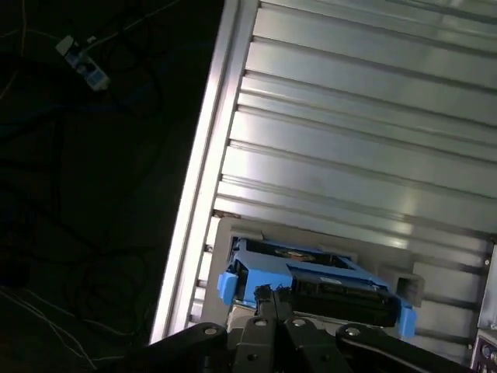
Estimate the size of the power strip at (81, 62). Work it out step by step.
Real size ≈ 24.2 cm
Opposite edges: (62, 40), (105, 89)
Size in pixels = √((105 - 62)² + (89 - 40)²) = 65 px
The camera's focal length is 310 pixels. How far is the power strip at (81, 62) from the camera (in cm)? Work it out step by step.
Depth = focal length × real size / size in pixels = 310 × 24.2 / 65 = 115.4 cm
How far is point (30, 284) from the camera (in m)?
1.154
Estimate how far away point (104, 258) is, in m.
1.153
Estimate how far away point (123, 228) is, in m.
1.153
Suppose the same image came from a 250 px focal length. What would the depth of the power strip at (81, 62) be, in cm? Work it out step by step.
Depth = focal length × real size / size in pixels = 250 × 24.2 / 65 = 93.1 cm
